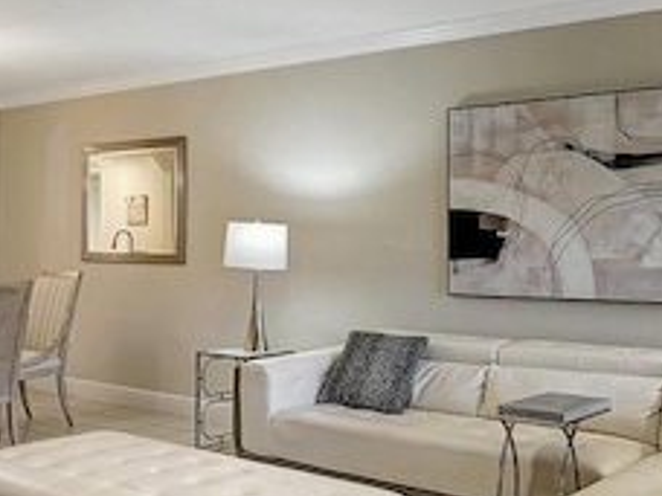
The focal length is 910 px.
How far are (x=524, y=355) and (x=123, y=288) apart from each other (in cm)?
355

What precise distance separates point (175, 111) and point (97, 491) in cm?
399

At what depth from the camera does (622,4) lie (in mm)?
4465

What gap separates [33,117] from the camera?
7574 millimetres

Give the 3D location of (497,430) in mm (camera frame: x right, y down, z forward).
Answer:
(731, 811, 3942)

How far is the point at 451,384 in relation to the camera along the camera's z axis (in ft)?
14.7

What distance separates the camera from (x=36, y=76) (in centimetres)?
673

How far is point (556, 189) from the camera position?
4.62m

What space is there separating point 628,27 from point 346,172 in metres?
1.80

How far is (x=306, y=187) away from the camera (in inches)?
225

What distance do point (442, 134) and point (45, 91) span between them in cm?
370

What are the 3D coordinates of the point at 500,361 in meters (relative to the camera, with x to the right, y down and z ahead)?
(0.83, 0.57, 4.44)

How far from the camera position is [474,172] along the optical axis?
4904 millimetres

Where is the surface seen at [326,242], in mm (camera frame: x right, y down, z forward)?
(-31, -21, 5617)

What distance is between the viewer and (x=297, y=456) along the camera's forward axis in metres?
4.35

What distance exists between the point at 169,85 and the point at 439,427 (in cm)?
355

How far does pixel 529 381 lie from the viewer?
4.25 metres
